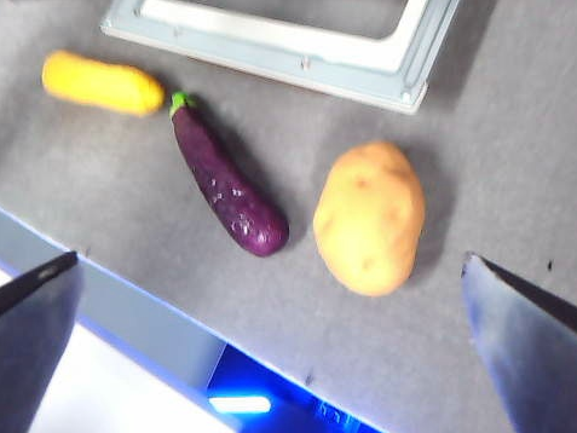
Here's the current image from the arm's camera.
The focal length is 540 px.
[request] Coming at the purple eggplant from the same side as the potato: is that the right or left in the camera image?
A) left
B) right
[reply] B)
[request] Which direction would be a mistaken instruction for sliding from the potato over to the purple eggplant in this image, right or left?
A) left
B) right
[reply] B)
